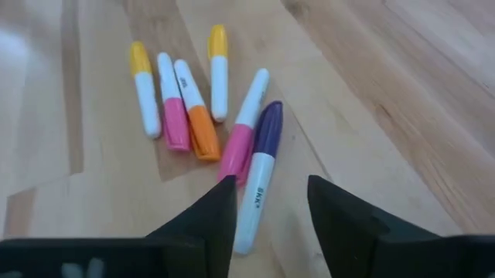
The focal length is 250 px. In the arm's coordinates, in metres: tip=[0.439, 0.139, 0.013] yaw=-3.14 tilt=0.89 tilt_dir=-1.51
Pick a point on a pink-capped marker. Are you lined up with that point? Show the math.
Pink-capped marker: pixel (243, 139)
Spot straight below the gripper: (271, 201)
Gap right in the picture ≈ -0.014 m
Gap up in the picture ≈ 0.033 m
Picture right, in the arm's axes = (cos(yaw), sin(yaw)) = (cos(-3.14), sin(-3.14)) = (-1.000, -0.002)
Picture up, in the arm's axes = (-sin(yaw), cos(yaw)) = (0.002, -1.000)
Move = gap right × picture right + gap up × picture up = -0.014 × (-1.000, -0.002) + 0.033 × (0.002, -1.000) = (0.014, -0.033) m
Target = tip + move = (0.439, 0.139) + (0.014, -0.033) = (0.453, 0.106) m
Distance to move = √(0.014² + (-0.033)²) = 0.036 m
Lined up (within 0.02 m)? 0.036 ≥ 0.02, so no
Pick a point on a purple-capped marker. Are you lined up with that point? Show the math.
Purple-capped marker: pixel (259, 174)
Spot straight below the gripper: (271, 201)
Gap right in the picture ≈ -0.005 m
Gap up in the picture ≈ 0.012 m
Picture right, in the arm's axes = (cos(yaw), sin(yaw)) = (cos(-3.14), sin(-3.14)) = (-1.000, -0.002)
Picture up, in the arm's axes = (-sin(yaw), cos(yaw)) = (0.002, -1.000)
Move = gap right × picture right + gap up × picture up = -0.005 × (-1.000, -0.002) + 0.012 × (0.002, -1.000) = (0.005, -0.012) m
Target = tip + move = (0.439, 0.139) + (0.005, -0.012) = (0.444, 0.127) m
Distance to move = √(0.005² + (-0.012)²) = 0.013 m
Lined up (within 0.02 m)? 0.013 < 0.02, so yes
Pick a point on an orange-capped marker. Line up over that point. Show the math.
Orange-capped marker: pixel (196, 122)
Spot straight below the gripper: (271, 201)
Gap right in the picture ≈ -0.042 m
Gap up in the picture ≈ 0.046 m
Picture right, in the arm's axes = (cos(yaw), sin(yaw)) = (cos(-3.14), sin(-3.14)) = (-1.000, -0.002)
Picture up, in the arm's axes = (-sin(yaw), cos(yaw)) = (0.002, -1.000)
Move = gap right × picture right + gap up × picture up = -0.042 × (-1.000, -0.002) + 0.046 × (0.002, -1.000) = (0.042, -0.046) m
Target = tip + move = (0.439, 0.139) + (0.042, -0.046) = (0.481, 0.093) m
Distance to move = √(0.042² + (-0.046)²) = 0.062 m
Lined up already (within 0.02 m)? 0.062 ≥ 0.02, so no
